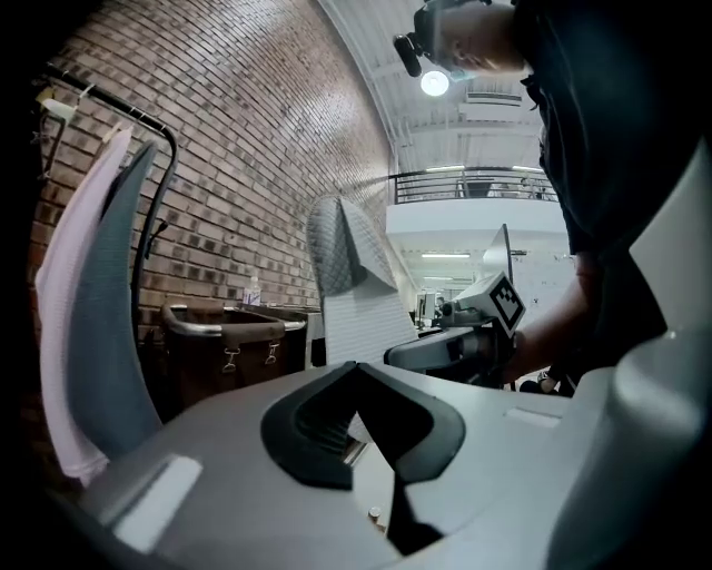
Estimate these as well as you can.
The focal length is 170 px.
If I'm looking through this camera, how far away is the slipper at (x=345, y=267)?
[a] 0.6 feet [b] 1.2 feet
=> a
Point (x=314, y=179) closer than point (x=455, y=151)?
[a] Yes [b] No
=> a
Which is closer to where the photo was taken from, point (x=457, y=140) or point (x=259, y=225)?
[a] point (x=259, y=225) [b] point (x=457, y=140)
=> a
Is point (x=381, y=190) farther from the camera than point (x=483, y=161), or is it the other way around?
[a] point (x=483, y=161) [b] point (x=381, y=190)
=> a
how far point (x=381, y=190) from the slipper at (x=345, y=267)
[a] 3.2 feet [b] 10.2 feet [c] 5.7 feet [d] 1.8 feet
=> b
